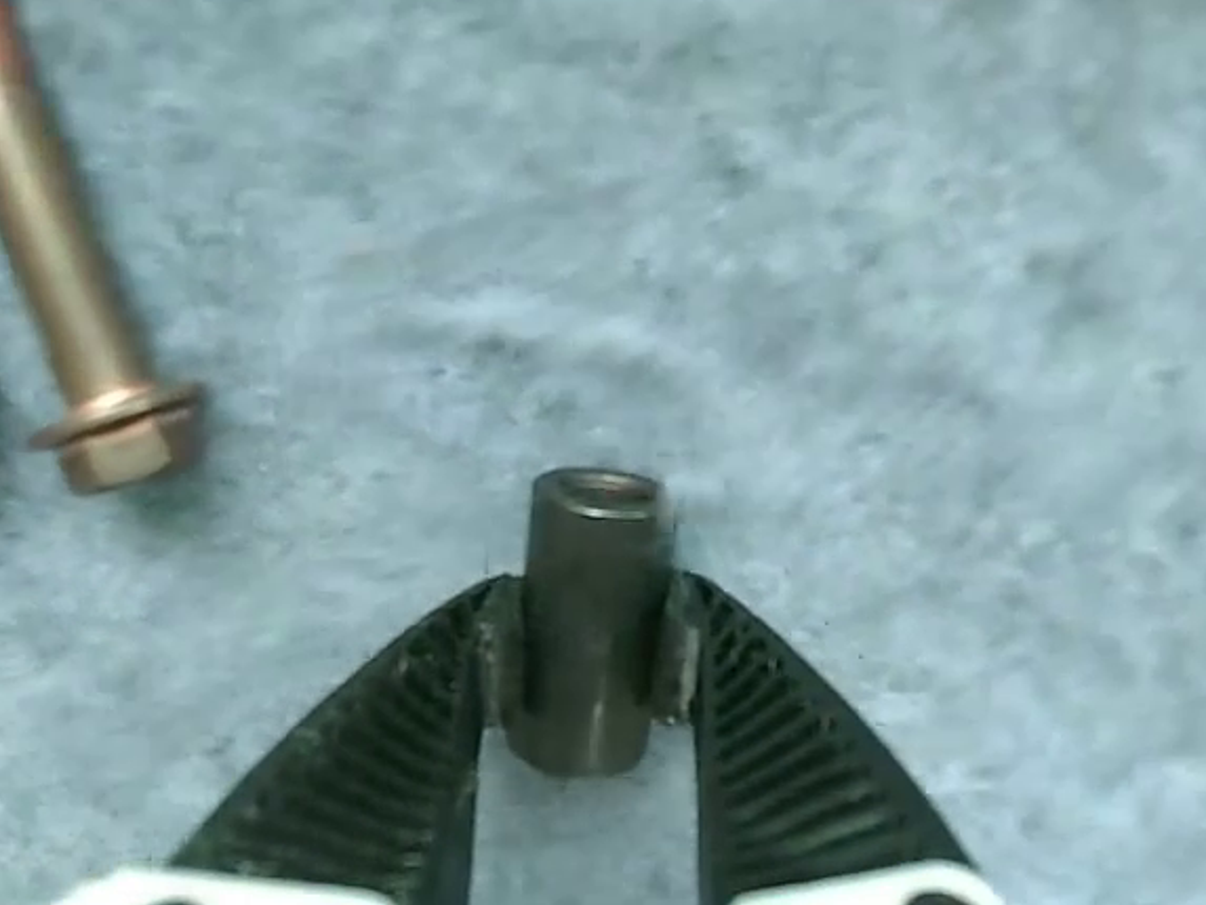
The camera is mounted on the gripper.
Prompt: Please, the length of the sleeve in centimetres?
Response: 3.7 cm

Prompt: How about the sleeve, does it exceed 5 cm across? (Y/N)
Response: N

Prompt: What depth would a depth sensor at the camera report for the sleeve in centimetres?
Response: 10.7 cm

